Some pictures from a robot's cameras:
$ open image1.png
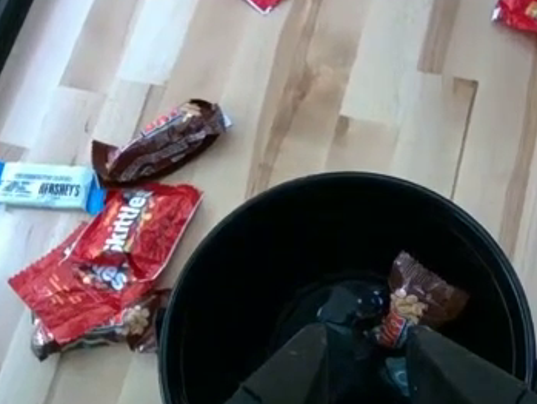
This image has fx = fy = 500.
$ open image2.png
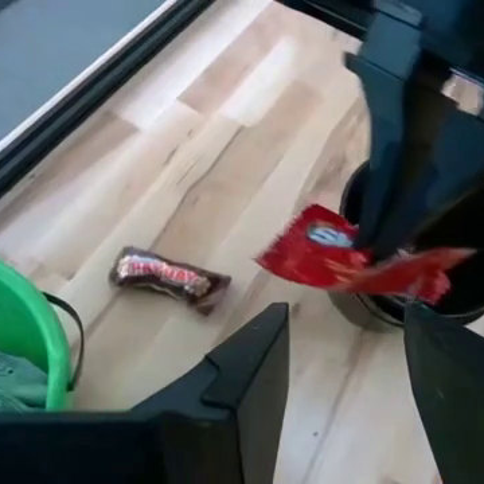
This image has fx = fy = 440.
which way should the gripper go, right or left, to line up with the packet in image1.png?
right
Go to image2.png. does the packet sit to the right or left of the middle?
right
